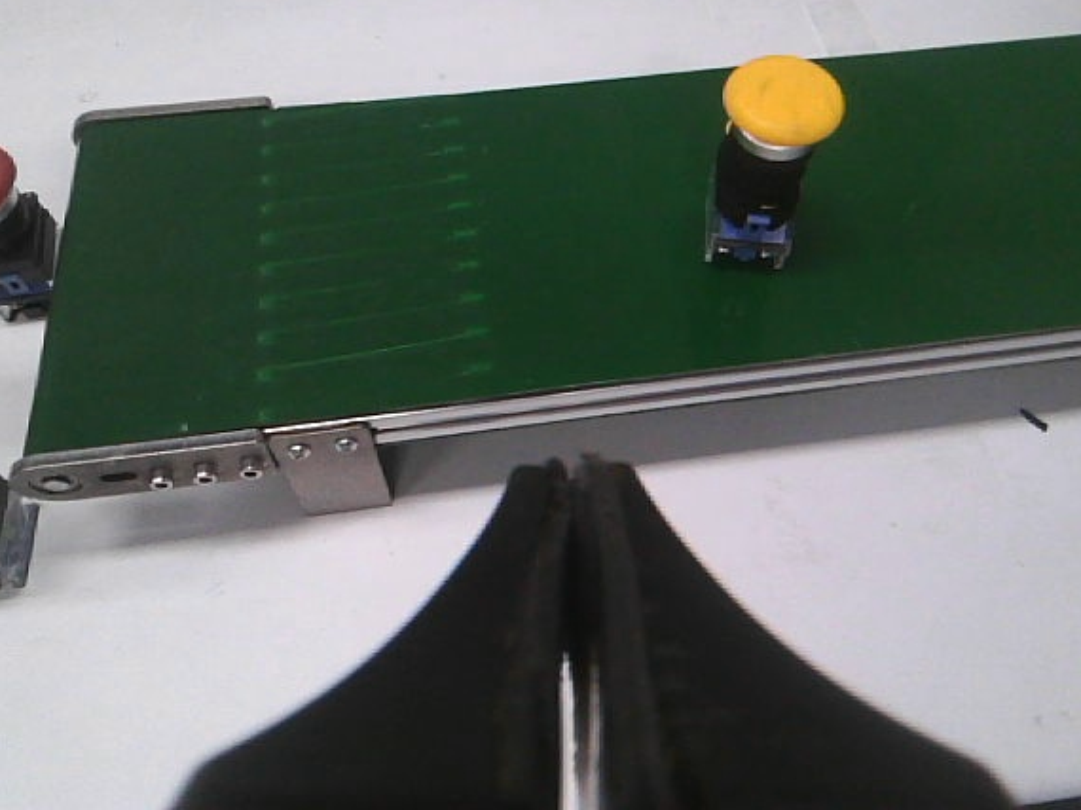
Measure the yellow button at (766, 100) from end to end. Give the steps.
Physical size ~ 3.8 cm
Edges: (723, 100), (842, 100)
Apparent size = 842 - 723 = 119 px
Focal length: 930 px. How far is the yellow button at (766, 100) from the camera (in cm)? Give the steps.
Distance = focal length * physical size / apparent size = 930 * 3.8 / 119 = 29.7 cm
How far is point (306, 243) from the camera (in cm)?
35.3
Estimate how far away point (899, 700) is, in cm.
33.8
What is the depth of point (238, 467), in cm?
31.7
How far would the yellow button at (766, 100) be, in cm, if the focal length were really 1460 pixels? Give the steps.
Distance = focal length * physical size / apparent size = 1460 * 3.8 / 119 = 46.6 cm
